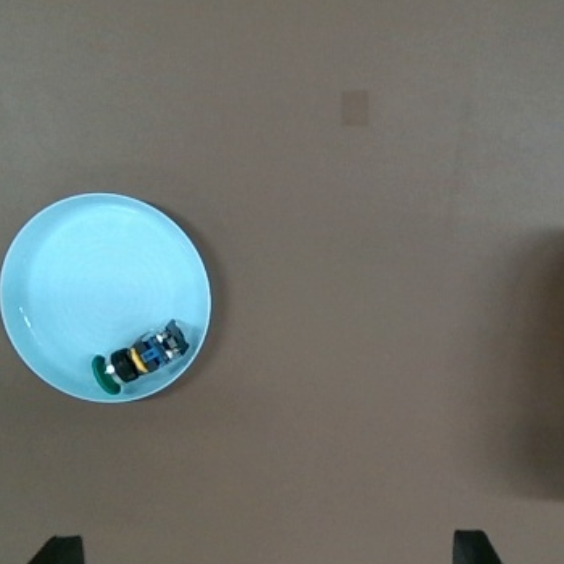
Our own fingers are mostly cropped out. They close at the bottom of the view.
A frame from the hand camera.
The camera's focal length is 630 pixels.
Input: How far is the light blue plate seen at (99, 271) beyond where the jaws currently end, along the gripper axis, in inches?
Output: 15.7 in ahead.
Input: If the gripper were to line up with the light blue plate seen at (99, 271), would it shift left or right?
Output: I'd say left.
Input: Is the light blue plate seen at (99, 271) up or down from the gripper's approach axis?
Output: It's up.
